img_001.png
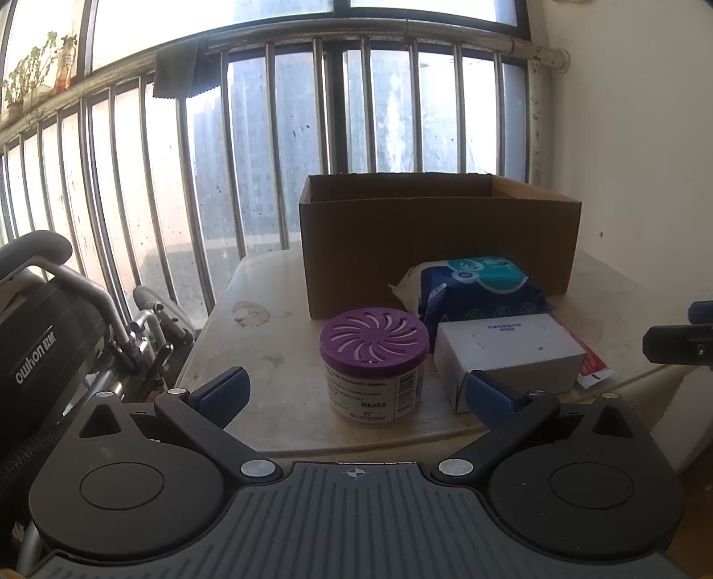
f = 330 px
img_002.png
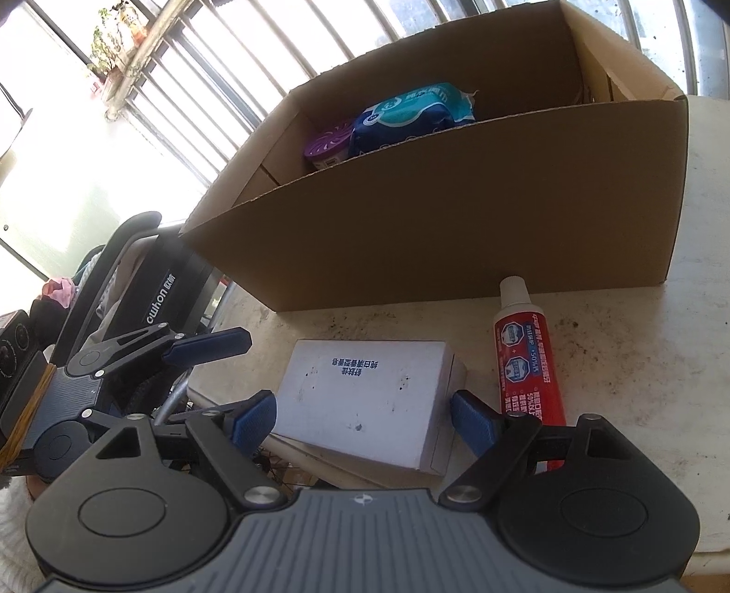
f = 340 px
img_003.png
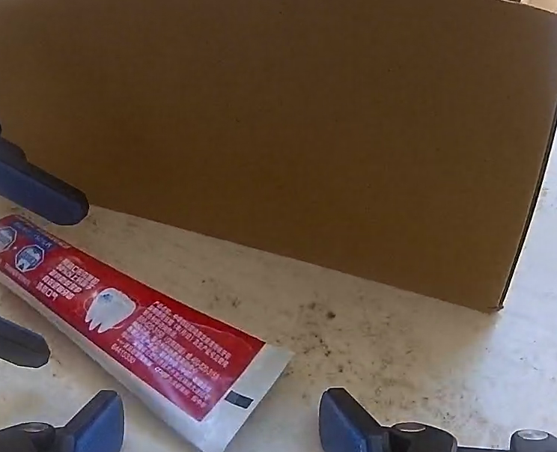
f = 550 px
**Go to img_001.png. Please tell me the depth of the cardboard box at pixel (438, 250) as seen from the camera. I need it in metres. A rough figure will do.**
0.32

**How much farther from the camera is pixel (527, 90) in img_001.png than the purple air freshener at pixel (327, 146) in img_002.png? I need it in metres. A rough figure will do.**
0.47

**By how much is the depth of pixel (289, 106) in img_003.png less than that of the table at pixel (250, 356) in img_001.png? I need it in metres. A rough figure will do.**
0.12

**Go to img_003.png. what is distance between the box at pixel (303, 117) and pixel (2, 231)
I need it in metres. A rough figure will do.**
0.14

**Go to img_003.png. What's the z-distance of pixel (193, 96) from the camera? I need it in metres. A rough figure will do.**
0.18

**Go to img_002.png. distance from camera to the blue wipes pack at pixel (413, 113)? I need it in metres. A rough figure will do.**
0.25

